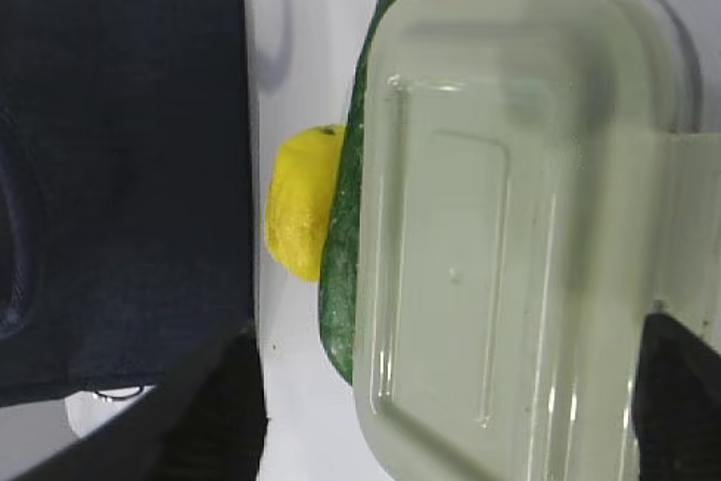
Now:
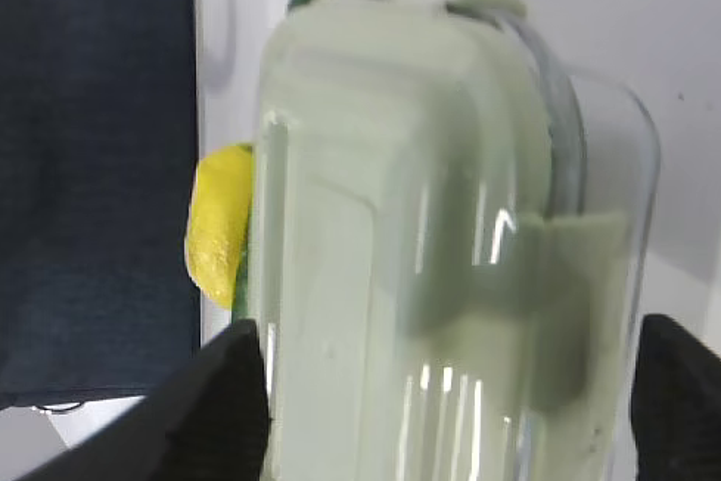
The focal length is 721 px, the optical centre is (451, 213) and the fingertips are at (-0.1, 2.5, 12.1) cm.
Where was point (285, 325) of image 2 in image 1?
[405, 259]
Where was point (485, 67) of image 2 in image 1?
[619, 16]
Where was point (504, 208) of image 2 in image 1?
[639, 130]
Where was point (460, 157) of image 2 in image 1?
[595, 93]
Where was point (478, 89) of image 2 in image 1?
[612, 35]
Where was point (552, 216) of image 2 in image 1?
[677, 133]
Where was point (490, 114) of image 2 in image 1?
[624, 54]
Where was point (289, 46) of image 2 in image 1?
[408, 20]
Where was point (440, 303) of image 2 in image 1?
[577, 216]
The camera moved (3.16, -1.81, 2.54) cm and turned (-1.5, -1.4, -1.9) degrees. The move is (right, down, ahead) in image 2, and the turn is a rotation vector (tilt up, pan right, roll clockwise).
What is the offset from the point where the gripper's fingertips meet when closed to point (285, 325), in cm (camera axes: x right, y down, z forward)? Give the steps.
Same point in image 1: (405, 259)
Lens distortion: small
With the camera's turn undone = (405, 259) rotated by (1.5, 1.4, 1.9) degrees = (422, 239)
Disparity in x = 422 - 285 = 137 px
Pixels from centre = 422 - 451 = -29 px
Depth = (focal length * move right - pixels from centre * move ahead) / disparity = (721 * 3.16 - (-29) * 2.54) / 137 = (2278.36 - (-73.66)) / 137 = 2352.02 / 137 = 17.2 cm
Right of the camera = (x - centre x) * depth / focal length = (285 - 451) * 17.2 / 721 = -4.0 cm
Down from the camera = (y - centre y) * depth / focal length = (325 - 213) * 17.2 / 721 = 2.7 cm
Offset = (right, down, depth) - fingertips = (-4.0, 2.7, 17.2) - (-0.1, 2.5, 12.1) = (-3.9, 0.2, 5.1) cm
Would closing now pinch that exact spot? no
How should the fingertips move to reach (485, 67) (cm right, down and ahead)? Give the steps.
Same point in image 1: (619, 16)
Lens distortion: small
With the camera's turn undone = (619, 16) rotated by (1.5, 1.4, 1.9) degrees = (646, 0)
Disparity in x = 646 - 485 = 161 px
Pixels from centre = 646 - 451 = 195 px
Depth = (focal length * move right - pixels from centre * move ahead) / disparity = (721 * 3.16 - 195 * 2.54) / 161 = (2278.36 - 495.3) / 161 = 1783.06 / 161 = 11.1 cm
Right of the camera = (x - centre x) * depth / focal length = (485 - 451) * 11.1 / 721 = 0.5 cm
Down from the camera = (y - centre y) * depth / focal length = (67 - 213) * 11.1 / 721 = -2.2 cm
Offset = (right, down, depth) - fingertips = (0.5, -2.2, 11.1) - (-0.1, 2.5, 12.1) = (0.6, -4.7, -1.0) cm
Would closing now pinch that exact spot? no
